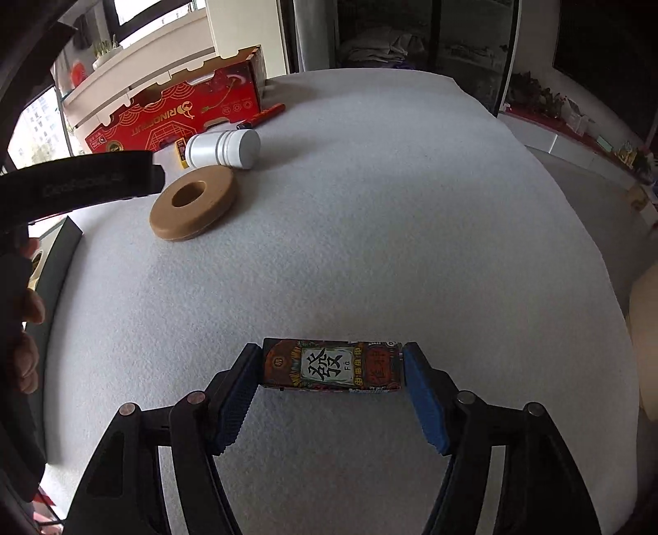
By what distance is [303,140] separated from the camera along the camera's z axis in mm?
232

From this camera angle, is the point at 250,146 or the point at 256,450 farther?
the point at 250,146

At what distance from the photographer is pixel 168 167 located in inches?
9.48

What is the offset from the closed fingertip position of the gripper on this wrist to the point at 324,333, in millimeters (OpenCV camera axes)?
(-5, -9, 1)

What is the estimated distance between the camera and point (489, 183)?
7.47 inches

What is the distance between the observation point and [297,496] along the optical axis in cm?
8.8

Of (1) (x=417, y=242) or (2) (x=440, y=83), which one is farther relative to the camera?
(2) (x=440, y=83)

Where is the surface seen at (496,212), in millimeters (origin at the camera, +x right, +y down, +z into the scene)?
(135, -56, 171)

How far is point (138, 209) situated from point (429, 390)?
0.29 meters

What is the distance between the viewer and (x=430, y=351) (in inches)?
4.82

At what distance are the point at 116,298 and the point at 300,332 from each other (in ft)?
0.52

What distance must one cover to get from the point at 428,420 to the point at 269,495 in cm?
8.5

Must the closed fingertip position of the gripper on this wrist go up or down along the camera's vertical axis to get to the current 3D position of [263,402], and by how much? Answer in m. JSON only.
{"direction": "down", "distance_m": 0.024}

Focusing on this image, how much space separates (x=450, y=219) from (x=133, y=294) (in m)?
0.25

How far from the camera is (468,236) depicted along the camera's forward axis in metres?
0.16

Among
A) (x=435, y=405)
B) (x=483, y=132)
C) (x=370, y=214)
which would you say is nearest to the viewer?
(x=435, y=405)

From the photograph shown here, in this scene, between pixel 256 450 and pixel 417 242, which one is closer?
pixel 256 450

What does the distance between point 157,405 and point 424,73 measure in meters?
0.65

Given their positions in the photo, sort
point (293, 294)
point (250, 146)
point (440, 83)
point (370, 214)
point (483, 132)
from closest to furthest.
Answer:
point (293, 294), point (370, 214), point (250, 146), point (483, 132), point (440, 83)

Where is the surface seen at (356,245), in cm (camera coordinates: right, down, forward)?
(1.6, -2.3, 15.8)

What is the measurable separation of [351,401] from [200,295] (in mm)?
110

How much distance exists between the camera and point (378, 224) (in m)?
0.17

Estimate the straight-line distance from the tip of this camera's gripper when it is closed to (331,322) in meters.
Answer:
0.02

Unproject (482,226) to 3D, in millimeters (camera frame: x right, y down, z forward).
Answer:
(113, -42, 163)

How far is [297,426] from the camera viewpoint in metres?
0.11

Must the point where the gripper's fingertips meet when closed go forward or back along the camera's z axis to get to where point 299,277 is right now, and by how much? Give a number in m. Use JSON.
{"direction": "forward", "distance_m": 0.019}

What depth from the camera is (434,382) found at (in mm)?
82
